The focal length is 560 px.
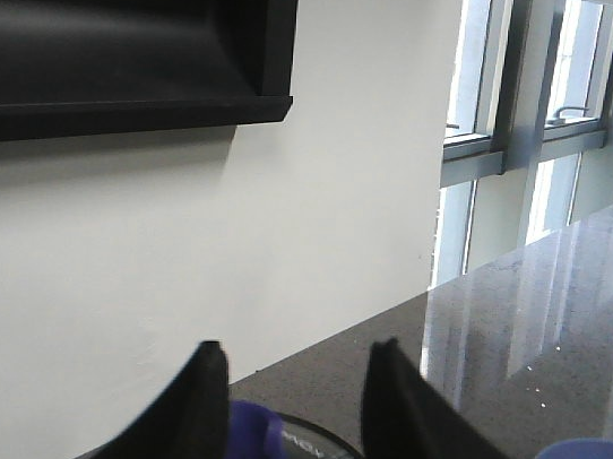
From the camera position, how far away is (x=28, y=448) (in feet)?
1.555

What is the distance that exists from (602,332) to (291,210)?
0.474 m

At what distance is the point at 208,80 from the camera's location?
44.4cm

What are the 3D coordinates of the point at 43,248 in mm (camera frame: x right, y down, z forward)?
(-206, 15, 437)

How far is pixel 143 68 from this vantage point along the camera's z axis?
1.343 ft

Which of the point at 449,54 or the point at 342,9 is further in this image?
the point at 449,54

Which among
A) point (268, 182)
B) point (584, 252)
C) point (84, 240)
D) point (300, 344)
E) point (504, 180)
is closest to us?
point (84, 240)

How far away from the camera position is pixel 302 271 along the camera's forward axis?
656 mm

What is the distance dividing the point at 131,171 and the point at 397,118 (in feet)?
1.190

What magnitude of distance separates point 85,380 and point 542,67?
1.415 meters

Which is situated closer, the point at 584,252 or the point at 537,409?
the point at 537,409

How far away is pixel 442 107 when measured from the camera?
767mm

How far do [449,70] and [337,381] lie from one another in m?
0.727

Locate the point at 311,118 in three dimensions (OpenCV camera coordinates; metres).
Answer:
(0.005, -0.121, 0.602)

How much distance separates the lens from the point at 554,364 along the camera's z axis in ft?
2.274

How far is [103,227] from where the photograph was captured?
468mm

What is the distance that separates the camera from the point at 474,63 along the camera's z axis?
60.19 inches

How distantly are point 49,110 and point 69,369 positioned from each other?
23.7 cm

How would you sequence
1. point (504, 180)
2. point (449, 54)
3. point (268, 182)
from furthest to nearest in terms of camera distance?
point (504, 180) > point (449, 54) > point (268, 182)

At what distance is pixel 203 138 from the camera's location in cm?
51.4

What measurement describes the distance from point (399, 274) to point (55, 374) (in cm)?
48.1

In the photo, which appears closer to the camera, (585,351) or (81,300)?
(81,300)

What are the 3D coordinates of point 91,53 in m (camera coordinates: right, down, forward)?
(-0.149, -0.122, 0.386)
